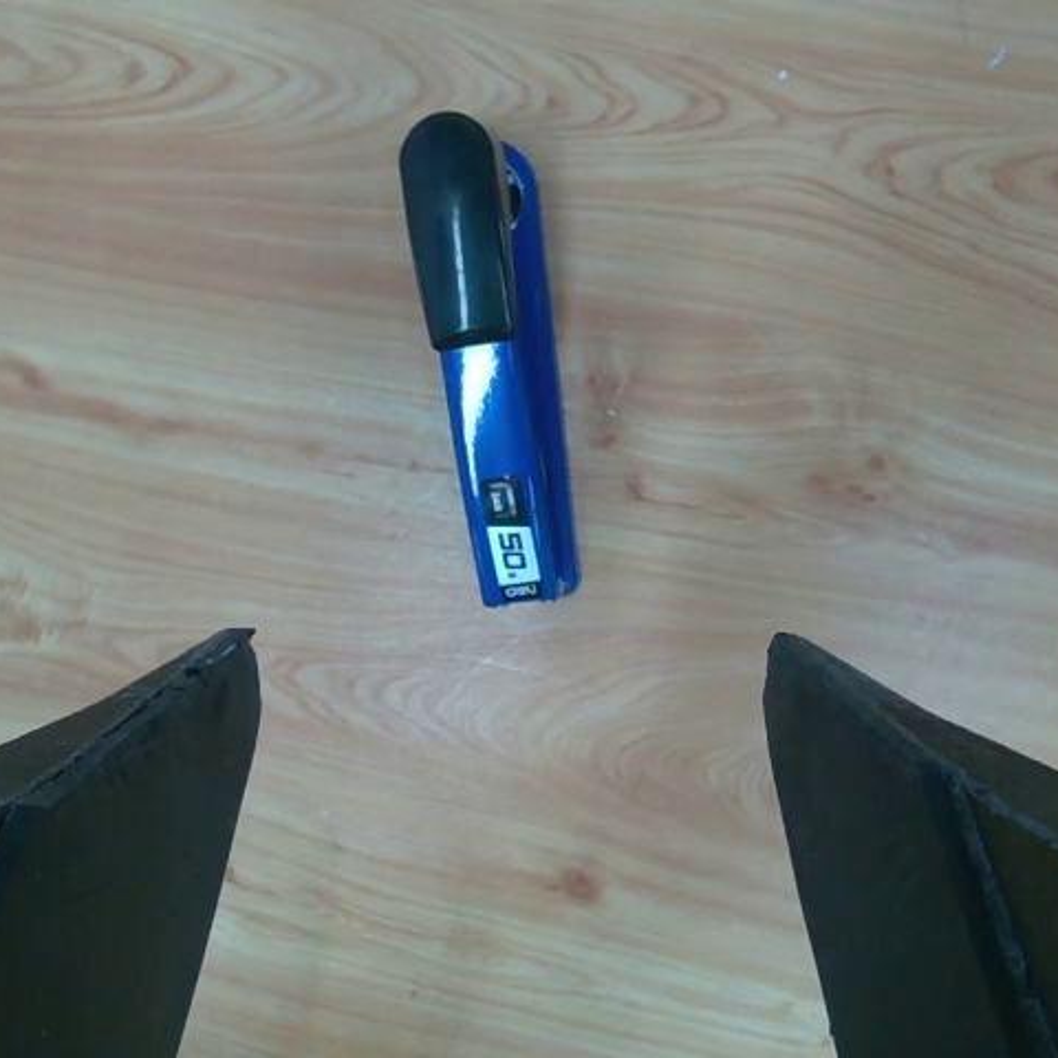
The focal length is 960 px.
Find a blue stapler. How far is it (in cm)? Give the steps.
Position in the image: (470, 188)
Endpoints: (460, 115), (525, 600)
Apparent span = sqrt((525 - 460)**2 + (600 - 115)**2) = 489 px
True span ~ 14.0 cm
Distance from the camera = focal length * true span / apparent span = 960 * 14.0 / 489 = 27.5 cm
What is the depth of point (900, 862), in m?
0.097
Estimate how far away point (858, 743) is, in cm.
10.9
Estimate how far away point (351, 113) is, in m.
0.324
